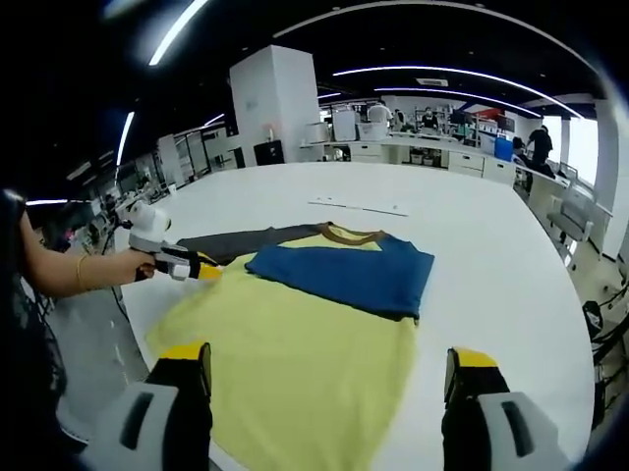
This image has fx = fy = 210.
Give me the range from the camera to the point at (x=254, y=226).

~0.527 meters

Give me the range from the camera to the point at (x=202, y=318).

~0.270 meters

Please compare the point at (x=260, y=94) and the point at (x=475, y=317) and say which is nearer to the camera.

The point at (x=475, y=317)

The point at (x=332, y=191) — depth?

~0.676 meters

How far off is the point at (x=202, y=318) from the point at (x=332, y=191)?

~0.552 meters

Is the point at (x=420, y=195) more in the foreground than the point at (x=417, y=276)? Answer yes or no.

No

